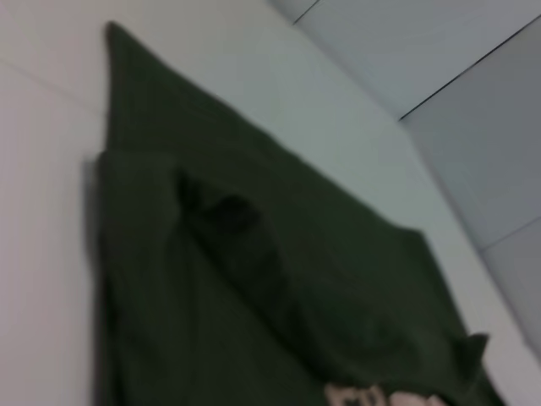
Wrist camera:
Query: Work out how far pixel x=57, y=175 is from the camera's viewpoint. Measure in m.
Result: 0.292 metres
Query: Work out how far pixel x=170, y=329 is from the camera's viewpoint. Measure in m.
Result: 0.280 metres
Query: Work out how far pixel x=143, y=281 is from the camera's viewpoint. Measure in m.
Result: 0.286 metres
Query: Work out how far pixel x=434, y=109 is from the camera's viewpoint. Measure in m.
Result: 1.195 metres
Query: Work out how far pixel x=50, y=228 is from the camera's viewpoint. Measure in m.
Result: 0.265 metres
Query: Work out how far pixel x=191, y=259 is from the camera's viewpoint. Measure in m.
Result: 0.335 metres
